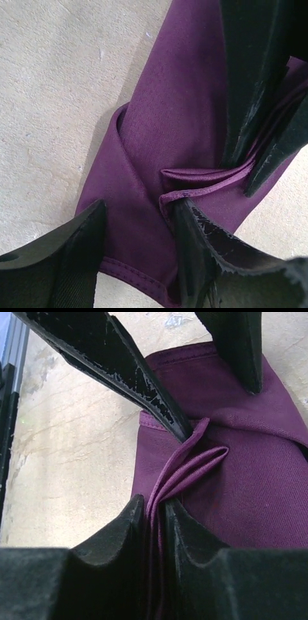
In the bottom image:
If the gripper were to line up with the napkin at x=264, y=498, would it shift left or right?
right
